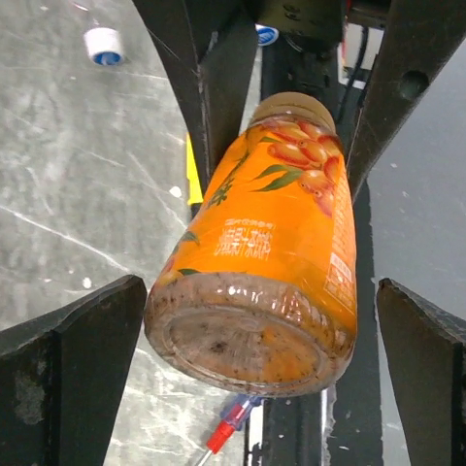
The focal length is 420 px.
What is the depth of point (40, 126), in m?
0.357
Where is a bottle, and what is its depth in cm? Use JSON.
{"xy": [274, 243], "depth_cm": 10.7}
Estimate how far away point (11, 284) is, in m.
0.317
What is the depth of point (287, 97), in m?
0.175
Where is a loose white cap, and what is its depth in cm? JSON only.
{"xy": [104, 46], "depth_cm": 36.5}
